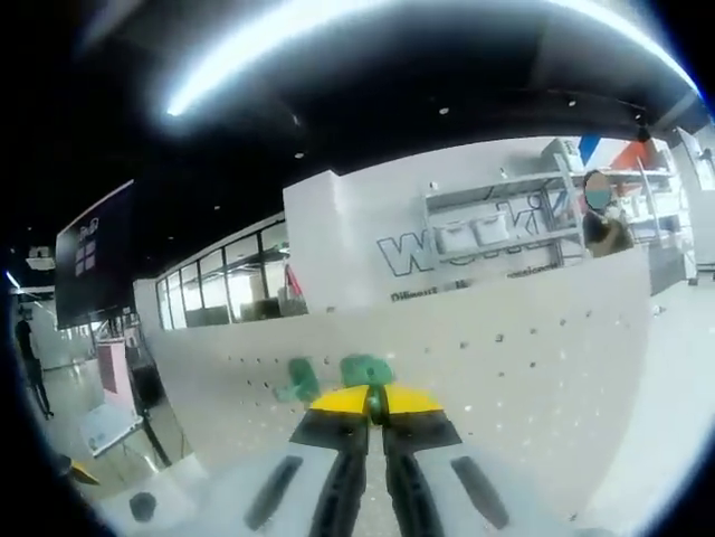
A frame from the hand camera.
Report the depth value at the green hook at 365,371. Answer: Approximately 162mm.
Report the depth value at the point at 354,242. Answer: Approximately 2789mm.
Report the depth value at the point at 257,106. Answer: Approximately 1490mm.
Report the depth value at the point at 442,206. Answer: Approximately 2327mm.
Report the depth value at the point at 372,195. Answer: Approximately 2756mm.
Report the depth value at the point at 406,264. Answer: Approximately 2640mm.
